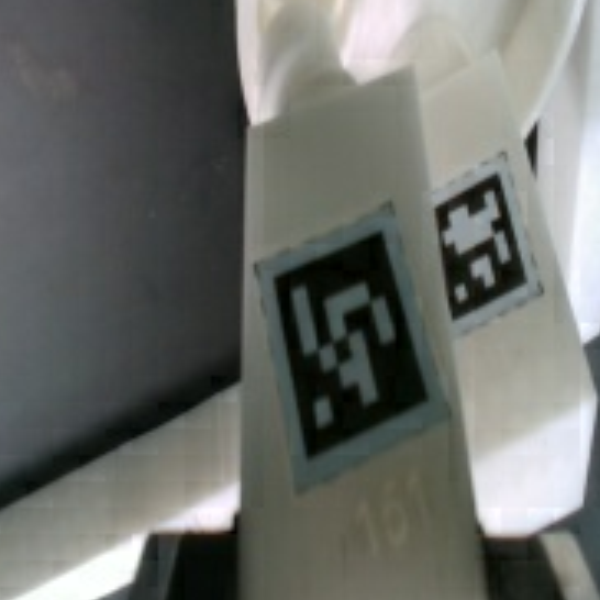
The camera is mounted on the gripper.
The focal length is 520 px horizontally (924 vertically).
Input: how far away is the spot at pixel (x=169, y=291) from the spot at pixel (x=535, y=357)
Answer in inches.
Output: 5.5 inches
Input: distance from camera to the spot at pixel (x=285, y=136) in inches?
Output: 3.6 inches
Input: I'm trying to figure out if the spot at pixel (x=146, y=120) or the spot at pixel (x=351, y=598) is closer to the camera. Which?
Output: the spot at pixel (x=351, y=598)
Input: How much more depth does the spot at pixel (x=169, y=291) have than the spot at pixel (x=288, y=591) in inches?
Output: 5.6 inches
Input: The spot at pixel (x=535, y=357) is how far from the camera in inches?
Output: 5.1 inches
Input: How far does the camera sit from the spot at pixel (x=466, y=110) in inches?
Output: 5.9 inches
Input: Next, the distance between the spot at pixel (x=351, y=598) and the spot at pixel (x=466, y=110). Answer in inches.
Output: 4.1 inches
